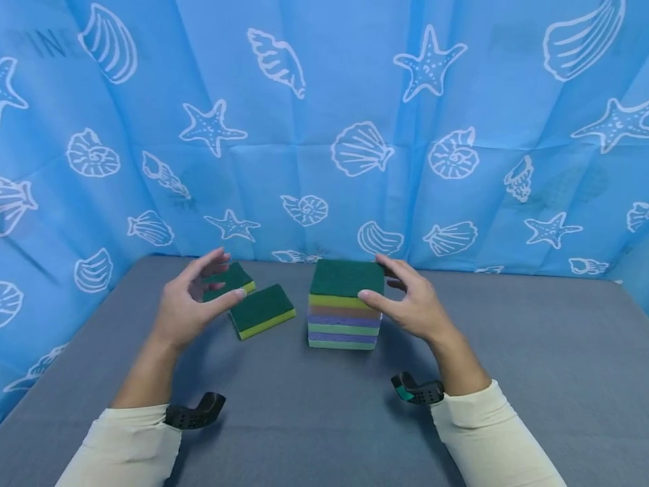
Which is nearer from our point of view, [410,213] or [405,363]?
[405,363]

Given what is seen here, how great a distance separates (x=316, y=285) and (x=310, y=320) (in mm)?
84

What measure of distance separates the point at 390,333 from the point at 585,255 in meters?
0.416

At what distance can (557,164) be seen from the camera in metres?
0.474

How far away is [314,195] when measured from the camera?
0.573 m

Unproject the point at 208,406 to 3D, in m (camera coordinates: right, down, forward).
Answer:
(-0.138, 0.216, 0.394)

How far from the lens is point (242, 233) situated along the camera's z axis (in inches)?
25.71

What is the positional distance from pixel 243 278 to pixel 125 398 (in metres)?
0.287

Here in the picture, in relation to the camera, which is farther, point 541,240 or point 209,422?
point 541,240

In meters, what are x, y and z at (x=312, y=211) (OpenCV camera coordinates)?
(-0.021, -0.065, 0.592)

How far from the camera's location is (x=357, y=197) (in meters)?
0.564

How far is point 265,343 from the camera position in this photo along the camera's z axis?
0.545 metres

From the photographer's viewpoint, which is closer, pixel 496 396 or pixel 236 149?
pixel 496 396

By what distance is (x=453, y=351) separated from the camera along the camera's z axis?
1.193 feet

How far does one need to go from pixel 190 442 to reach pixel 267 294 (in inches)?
9.98

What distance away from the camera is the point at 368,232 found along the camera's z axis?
606mm

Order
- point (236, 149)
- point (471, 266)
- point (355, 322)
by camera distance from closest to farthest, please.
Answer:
point (355, 322) → point (236, 149) → point (471, 266)

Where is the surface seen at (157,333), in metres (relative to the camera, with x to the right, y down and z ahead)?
(-0.187, 0.112, 0.374)

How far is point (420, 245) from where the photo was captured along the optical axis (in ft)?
2.017

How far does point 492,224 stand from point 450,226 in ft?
0.261

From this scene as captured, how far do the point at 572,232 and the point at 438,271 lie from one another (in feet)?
0.828

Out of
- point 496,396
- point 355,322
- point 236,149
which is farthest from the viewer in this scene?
point 236,149

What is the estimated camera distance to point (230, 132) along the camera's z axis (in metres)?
0.497
